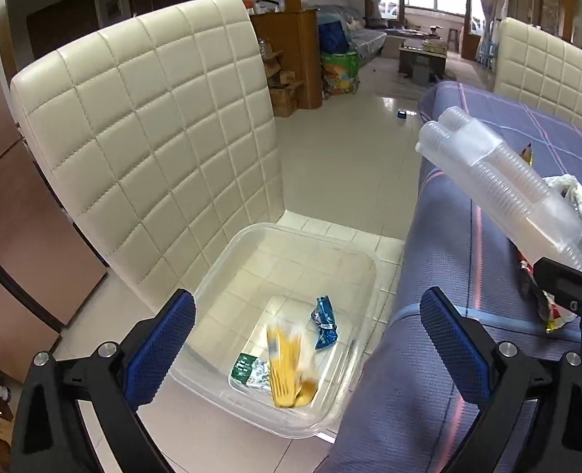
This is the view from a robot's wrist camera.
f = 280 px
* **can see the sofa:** 1.
